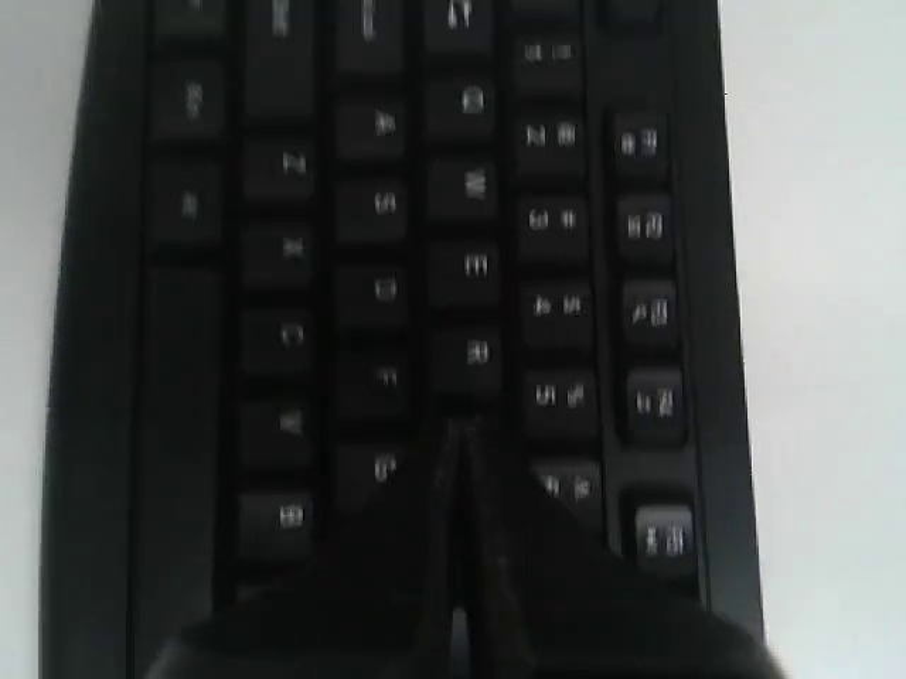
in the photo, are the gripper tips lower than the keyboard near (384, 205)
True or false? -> True.
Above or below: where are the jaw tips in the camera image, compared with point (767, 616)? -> Above.
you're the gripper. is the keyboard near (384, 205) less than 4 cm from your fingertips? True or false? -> False.
